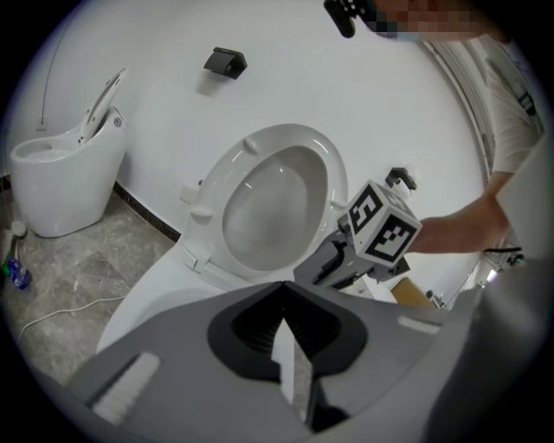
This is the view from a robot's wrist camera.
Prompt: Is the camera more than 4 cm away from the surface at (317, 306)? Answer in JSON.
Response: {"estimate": true}

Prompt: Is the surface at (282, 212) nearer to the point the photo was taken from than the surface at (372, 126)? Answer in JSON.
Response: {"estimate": true}

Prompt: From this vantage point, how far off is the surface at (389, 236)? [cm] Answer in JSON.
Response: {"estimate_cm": 11.6}

